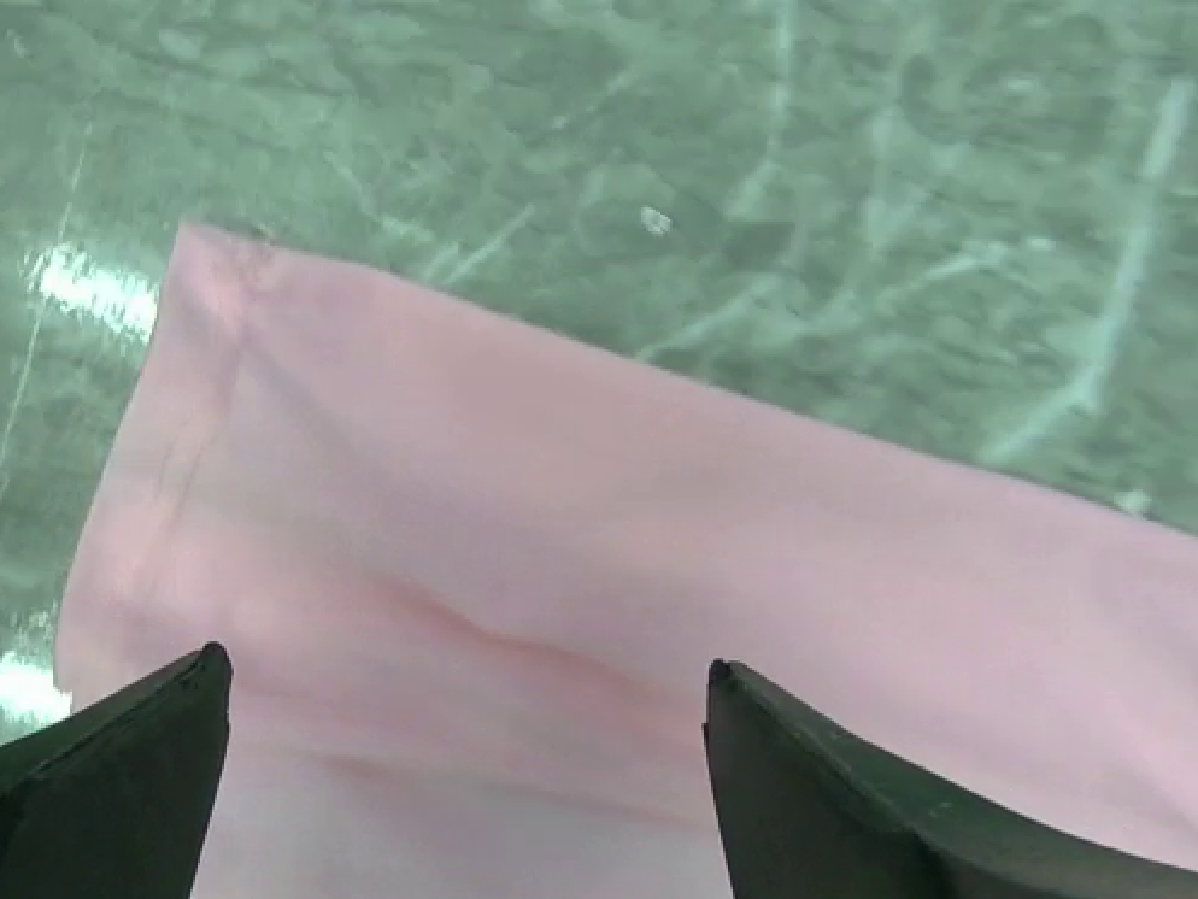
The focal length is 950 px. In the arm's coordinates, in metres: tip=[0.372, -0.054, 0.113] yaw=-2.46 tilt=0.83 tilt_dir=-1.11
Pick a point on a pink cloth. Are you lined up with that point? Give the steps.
Pink cloth: pixel (471, 541)
Spot straight below the gripper: (395, 601)
Gap right in the picture ≈ 0.020 m
Gap up in the picture ≈ 0.016 m
Picture right, in the arm's axes = (cos(yaw), sin(yaw)) = (cos(-2.46), sin(-2.46)) = (-0.777, -0.630)
Picture up, in the arm's axes = (-sin(yaw), cos(yaw)) = (0.630, -0.777)
Move = gap right × picture right + gap up × picture up = 0.020 × (-0.777, -0.630) + 0.016 × (0.630, -0.777) = (-0.005, -0.025) m
Target = tip + move = (0.372, -0.054) + (-0.005, -0.025) = (0.367, -0.079) m
Length of the move = √((-0.005)² + (-0.025)²) = 0.025 m
Lined up (within 0.02 m)? 0.025 ≥ 0.02, so no
